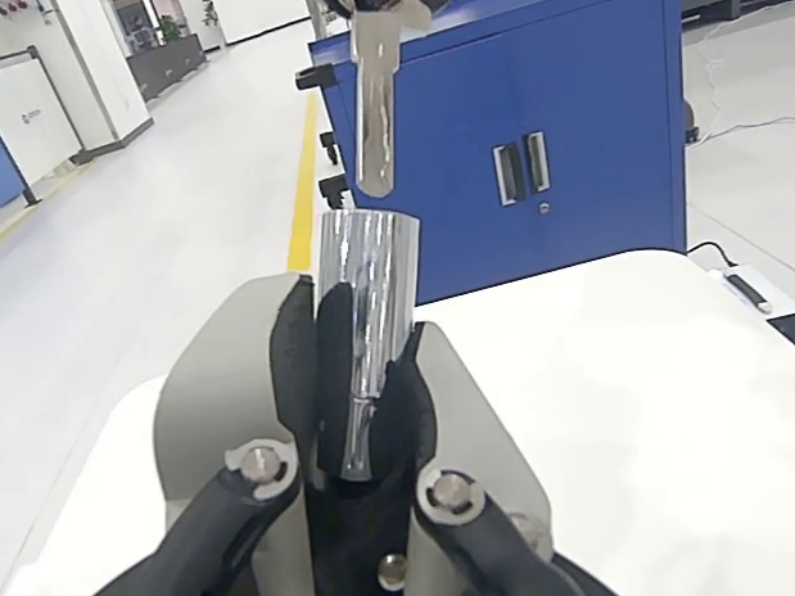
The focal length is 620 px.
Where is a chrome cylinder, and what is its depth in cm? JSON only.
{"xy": [366, 251], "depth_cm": 11.6}
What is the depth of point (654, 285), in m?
0.56
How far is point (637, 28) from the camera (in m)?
1.01
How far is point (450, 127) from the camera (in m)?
1.08
